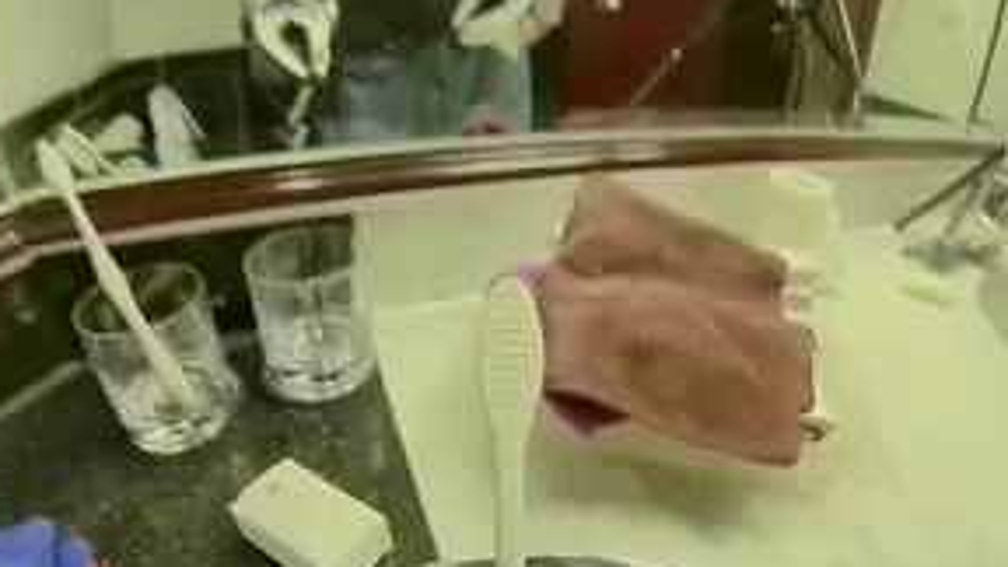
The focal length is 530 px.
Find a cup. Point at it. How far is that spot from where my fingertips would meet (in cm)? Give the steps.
Where the fingertips would meet: pixel (541, 537), depth ≈ 11.0 cm
Cup: pixel (313, 309), depth ≈ 31.1 cm
Forward = object depth − fingertip depth = 31.1 − 11.0 = 20.1 cm
Right of the fingertips ≈ -12.5 cm
Down from the fingertips ≈ -4.5 cm
Total distance = √(forward² + right² + down²) = √(20.1² + (-12.5)² + (-4.5)²) = 24.1 cm
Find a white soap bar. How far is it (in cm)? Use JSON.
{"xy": [288, 516], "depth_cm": 23.0}
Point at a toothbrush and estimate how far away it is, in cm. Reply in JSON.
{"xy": [54, 166], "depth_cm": 25.6}
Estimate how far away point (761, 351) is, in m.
0.278
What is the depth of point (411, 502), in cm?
27.6
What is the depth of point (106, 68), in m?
1.200
